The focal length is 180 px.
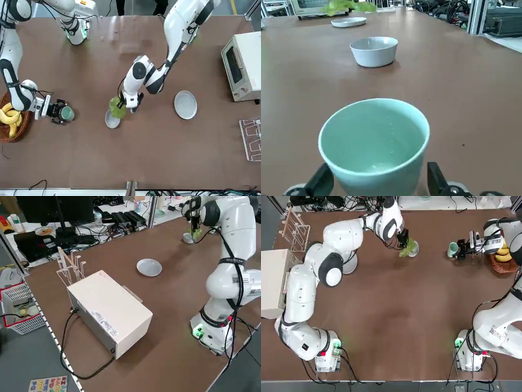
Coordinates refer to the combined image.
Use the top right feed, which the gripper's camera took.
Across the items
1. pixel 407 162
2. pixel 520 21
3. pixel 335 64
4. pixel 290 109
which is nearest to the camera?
pixel 407 162

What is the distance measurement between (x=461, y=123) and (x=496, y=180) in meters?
0.088

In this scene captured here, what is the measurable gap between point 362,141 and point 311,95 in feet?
0.705

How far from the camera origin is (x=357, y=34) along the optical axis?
0.749 m

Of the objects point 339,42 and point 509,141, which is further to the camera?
point 339,42

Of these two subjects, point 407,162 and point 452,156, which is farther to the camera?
point 452,156

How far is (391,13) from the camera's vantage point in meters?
1.235

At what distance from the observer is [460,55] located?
47.3cm

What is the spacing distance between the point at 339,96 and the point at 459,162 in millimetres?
223

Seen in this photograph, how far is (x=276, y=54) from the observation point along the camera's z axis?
0.566 metres

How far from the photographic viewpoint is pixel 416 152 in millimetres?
146

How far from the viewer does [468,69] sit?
40.0cm

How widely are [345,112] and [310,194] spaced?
60 millimetres

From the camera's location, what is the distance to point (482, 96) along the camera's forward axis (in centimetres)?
30.2

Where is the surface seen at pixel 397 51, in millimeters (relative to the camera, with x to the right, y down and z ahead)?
(16, -138, 533)

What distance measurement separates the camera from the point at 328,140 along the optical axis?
12.8 centimetres

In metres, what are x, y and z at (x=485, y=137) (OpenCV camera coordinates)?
(0.117, 0.050, 0.223)
